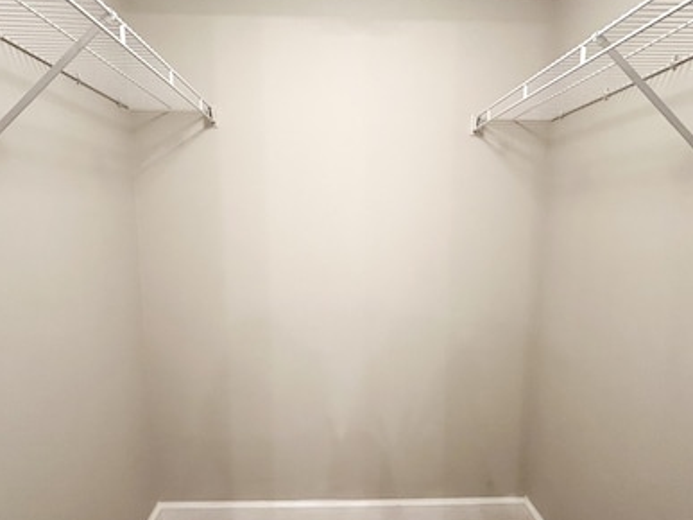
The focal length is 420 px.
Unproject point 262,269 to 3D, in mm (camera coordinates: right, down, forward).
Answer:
(-362, 52, 1835)

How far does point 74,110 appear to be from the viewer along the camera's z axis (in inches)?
54.1

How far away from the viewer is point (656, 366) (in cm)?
120

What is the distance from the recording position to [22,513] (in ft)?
3.46

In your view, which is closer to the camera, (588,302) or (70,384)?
(70,384)

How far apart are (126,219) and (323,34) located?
107 centimetres

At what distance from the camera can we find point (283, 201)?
1809 mm

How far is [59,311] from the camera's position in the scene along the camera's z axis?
4.10 ft

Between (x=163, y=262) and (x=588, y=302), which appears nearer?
(x=588, y=302)

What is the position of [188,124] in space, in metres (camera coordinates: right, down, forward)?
(-0.64, -0.54, 1.78)

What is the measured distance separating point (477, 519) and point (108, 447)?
5.44 ft

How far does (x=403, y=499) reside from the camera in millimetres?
1943

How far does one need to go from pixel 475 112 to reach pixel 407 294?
32.1 inches

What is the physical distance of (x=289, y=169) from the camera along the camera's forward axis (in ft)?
5.90

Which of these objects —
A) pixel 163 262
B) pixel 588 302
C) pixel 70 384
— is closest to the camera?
pixel 70 384

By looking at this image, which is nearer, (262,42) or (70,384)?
(70,384)

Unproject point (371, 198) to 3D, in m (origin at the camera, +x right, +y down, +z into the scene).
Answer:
(0.11, -0.25, 1.82)

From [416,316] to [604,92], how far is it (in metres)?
1.07

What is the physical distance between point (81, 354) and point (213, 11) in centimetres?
136

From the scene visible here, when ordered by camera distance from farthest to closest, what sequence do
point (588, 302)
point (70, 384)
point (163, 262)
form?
1. point (163, 262)
2. point (588, 302)
3. point (70, 384)

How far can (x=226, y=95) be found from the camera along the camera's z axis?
1765mm

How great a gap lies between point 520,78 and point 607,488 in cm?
160

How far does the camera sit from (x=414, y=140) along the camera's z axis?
1.81m
